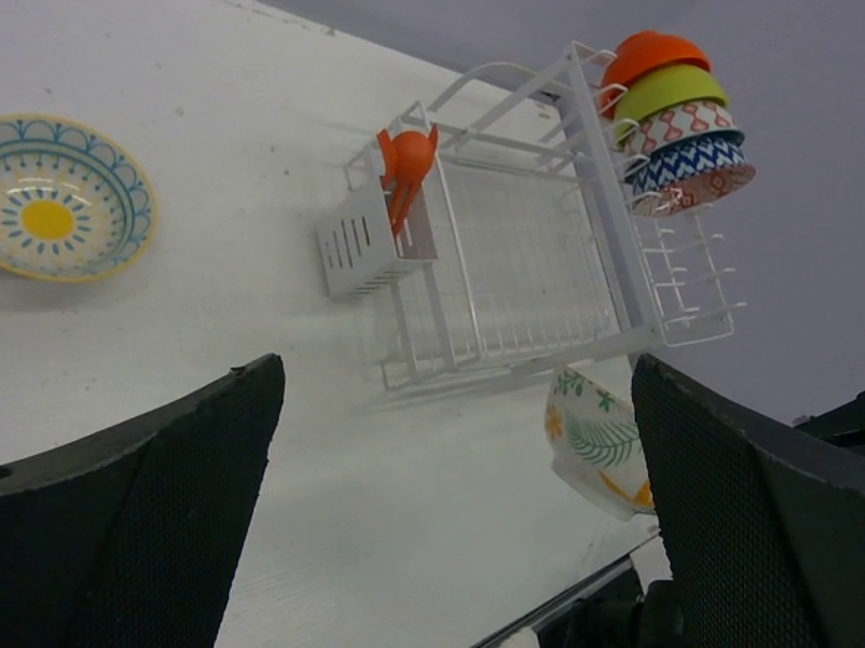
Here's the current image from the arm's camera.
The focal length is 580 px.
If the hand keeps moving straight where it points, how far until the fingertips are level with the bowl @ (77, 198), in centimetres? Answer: Looks like 26.7 centimeters.
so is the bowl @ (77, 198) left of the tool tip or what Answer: Yes.
